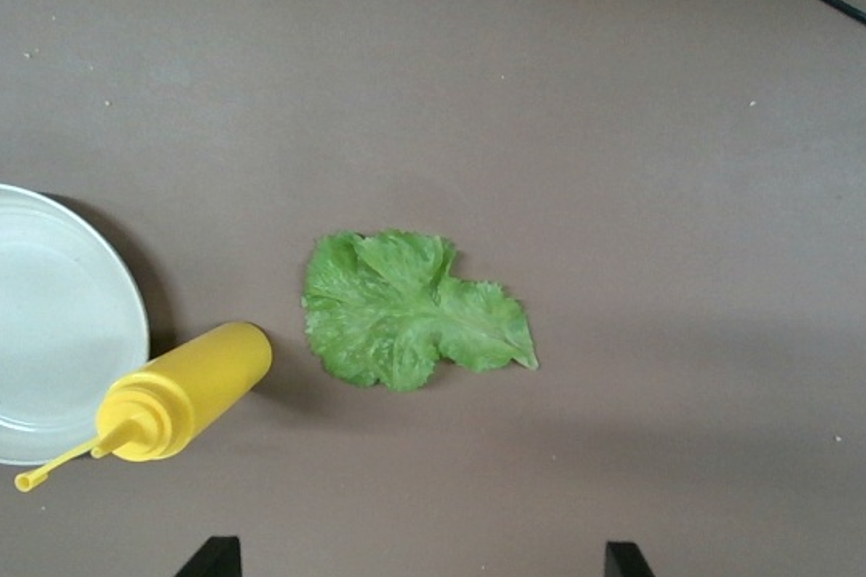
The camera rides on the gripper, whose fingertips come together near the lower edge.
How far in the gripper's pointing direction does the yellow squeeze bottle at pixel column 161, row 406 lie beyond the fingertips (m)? 0.142
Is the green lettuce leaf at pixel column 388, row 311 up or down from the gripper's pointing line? up
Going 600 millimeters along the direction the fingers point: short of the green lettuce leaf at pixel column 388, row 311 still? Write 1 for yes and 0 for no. 0
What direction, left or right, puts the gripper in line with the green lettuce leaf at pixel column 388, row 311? left
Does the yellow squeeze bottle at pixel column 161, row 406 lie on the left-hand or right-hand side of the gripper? left
